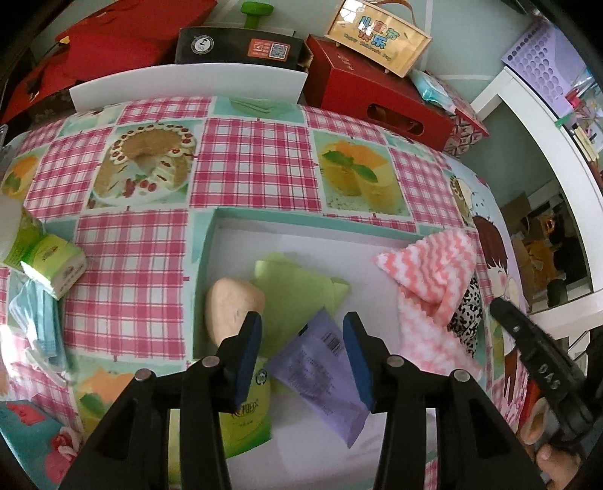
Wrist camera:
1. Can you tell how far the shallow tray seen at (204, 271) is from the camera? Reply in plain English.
148 mm.
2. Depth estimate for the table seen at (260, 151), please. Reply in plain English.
That's 222 mm.
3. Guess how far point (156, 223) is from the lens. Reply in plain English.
168 mm, roughly.
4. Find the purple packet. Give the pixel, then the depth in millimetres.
(320, 369), 146 mm
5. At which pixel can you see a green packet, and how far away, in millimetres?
(249, 418), 113 mm
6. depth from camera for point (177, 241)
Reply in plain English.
Somewhere near 170 mm.
